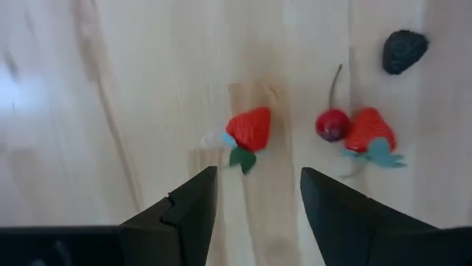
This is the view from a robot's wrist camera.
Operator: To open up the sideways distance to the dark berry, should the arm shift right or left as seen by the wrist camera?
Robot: Left
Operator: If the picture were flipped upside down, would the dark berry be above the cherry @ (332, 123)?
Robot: No
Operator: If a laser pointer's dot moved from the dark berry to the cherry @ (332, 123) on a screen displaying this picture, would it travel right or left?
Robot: Left
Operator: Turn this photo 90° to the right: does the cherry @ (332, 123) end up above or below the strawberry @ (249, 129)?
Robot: Below
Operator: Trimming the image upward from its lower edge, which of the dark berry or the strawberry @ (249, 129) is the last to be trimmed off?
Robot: The dark berry
